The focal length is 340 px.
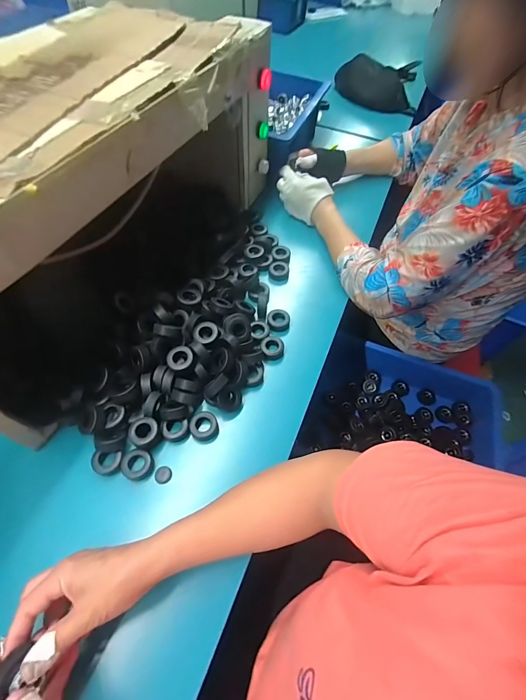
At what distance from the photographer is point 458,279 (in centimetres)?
56.0

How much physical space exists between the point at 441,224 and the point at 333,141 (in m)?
0.74

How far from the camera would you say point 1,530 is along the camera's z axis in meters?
0.42

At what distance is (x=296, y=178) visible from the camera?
708 millimetres

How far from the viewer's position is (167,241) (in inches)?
23.18

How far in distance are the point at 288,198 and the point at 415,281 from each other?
0.34 m

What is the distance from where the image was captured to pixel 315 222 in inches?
27.96

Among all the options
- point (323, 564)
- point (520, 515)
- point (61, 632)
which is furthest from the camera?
point (323, 564)

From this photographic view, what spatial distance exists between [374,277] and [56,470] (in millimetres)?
562

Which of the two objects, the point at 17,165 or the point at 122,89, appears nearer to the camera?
the point at 17,165

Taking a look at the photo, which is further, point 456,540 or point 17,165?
point 17,165

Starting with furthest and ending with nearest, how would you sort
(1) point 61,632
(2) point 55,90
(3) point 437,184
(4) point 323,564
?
(3) point 437,184 > (4) point 323,564 > (2) point 55,90 > (1) point 61,632

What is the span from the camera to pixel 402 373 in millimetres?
855

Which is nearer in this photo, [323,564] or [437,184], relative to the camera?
[323,564]

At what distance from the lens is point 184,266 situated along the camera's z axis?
0.60m

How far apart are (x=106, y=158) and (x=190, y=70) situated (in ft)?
0.65

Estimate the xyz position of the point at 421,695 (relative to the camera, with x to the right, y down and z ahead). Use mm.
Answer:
(86, 188, 183)

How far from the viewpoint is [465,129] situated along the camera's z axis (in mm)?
649

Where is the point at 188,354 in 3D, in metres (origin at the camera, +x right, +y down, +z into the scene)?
(-0.104, 0.006, 0.473)

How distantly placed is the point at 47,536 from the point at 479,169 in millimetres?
783

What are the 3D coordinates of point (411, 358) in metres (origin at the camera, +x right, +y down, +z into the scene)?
(0.359, 0.021, 0.817)

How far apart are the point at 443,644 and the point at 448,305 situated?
633 millimetres

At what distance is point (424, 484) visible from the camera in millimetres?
270
